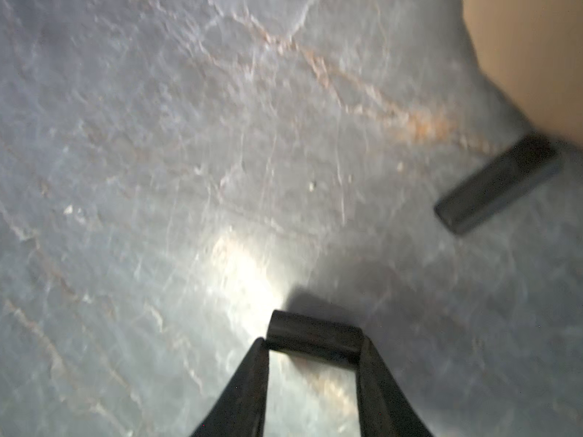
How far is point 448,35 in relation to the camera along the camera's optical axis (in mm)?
80

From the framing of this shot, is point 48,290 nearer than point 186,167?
No

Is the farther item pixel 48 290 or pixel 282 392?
pixel 48 290

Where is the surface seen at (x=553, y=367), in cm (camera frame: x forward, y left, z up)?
(7.9, -9.0, -4.8)

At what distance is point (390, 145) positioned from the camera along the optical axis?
0.09 m

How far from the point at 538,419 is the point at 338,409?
0.230 feet

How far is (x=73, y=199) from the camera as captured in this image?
0.14 meters

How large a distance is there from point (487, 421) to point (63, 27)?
0.813 ft

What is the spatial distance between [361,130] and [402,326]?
0.07 metres

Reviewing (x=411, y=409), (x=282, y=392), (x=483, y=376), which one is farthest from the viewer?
(x=282, y=392)

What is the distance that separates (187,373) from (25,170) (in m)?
0.14

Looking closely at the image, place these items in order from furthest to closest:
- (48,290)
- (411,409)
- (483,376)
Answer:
1. (48,290)
2. (483,376)
3. (411,409)

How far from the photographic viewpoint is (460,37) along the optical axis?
79 mm

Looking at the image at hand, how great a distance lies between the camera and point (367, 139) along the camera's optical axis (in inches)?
3.58

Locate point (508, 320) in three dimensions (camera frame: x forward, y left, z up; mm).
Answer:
(82, -76, -33)

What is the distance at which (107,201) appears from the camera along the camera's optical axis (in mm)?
130

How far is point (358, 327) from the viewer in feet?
0.32

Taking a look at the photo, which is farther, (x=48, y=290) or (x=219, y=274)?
(x=48, y=290)

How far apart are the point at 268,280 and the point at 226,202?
0.04m

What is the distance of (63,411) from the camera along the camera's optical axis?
150 mm

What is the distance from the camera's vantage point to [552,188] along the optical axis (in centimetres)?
7.5

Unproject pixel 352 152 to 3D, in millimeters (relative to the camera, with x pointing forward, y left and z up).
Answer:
(93, -24, 24)

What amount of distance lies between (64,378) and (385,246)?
0.18 metres
